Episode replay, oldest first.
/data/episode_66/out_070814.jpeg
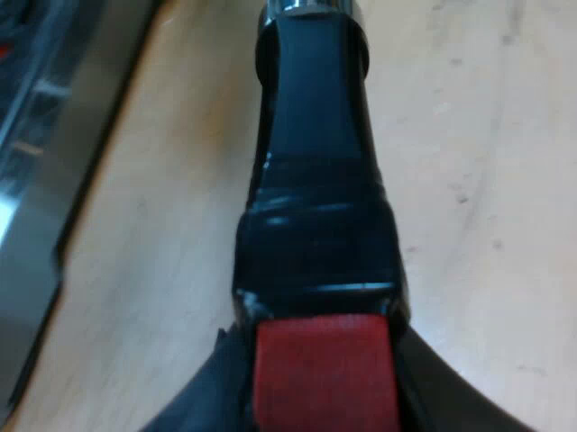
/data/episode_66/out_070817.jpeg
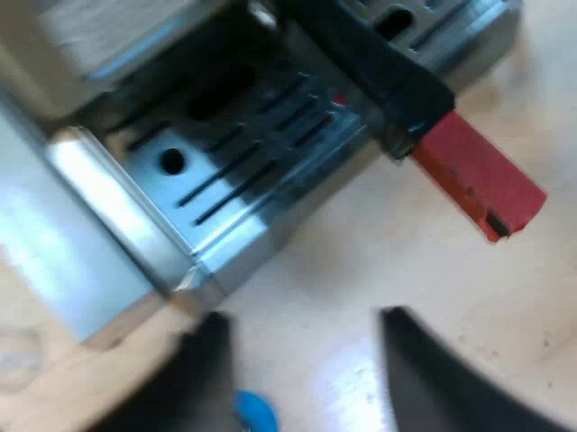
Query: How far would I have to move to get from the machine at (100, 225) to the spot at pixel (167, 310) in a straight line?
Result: 2.9 in
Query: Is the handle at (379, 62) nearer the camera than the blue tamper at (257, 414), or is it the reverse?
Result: the handle
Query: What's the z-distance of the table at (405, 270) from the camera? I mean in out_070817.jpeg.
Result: 15.0 in
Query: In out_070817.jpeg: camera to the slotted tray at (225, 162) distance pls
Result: 13.3 in
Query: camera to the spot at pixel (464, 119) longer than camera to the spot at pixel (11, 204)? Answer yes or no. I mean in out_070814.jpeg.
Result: yes
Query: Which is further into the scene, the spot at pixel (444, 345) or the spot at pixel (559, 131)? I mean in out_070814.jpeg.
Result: the spot at pixel (559, 131)
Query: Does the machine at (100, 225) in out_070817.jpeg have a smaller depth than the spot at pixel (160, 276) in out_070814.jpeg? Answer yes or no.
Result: no
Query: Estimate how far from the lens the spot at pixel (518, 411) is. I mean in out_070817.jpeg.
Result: 3.0 in
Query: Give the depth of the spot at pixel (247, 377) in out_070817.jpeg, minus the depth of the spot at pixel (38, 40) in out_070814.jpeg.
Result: 4.9 in
